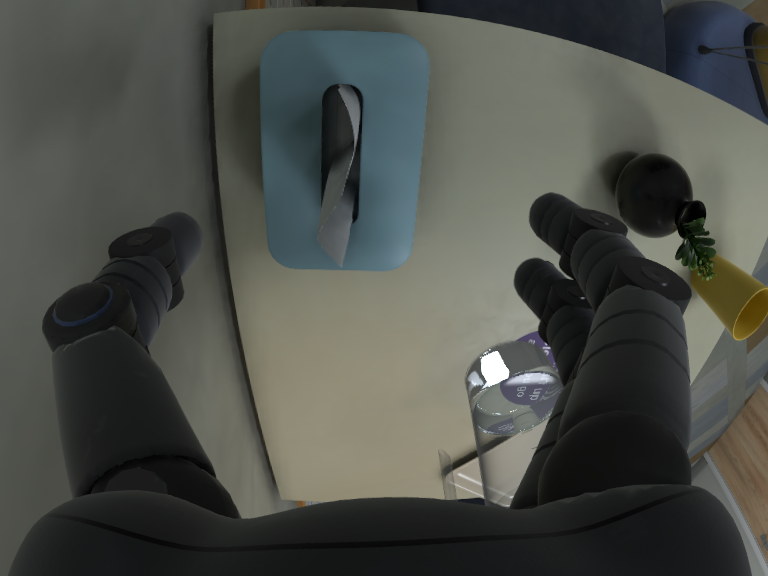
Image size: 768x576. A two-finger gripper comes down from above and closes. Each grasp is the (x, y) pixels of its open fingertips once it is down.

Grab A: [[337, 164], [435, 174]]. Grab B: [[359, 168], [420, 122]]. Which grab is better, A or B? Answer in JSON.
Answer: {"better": "A", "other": "too_narrow"}

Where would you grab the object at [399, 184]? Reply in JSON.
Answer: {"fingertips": [[255, 148], [340, 148]]}

